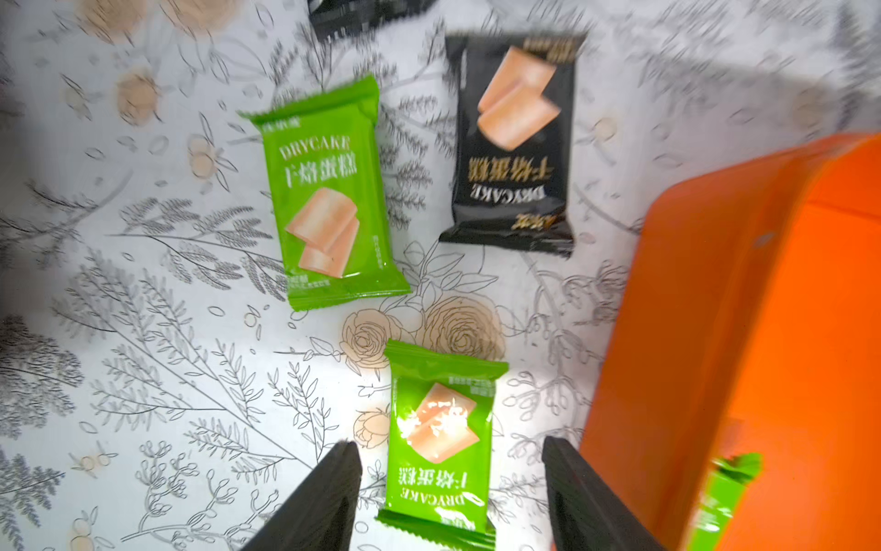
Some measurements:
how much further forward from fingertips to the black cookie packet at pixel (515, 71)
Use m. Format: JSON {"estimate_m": 0.072}
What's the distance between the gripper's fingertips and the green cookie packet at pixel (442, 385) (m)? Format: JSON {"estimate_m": 0.033}
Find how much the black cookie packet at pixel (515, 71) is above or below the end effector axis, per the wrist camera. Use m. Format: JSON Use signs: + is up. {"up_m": 0.099}
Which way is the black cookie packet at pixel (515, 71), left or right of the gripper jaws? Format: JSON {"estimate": "right"}
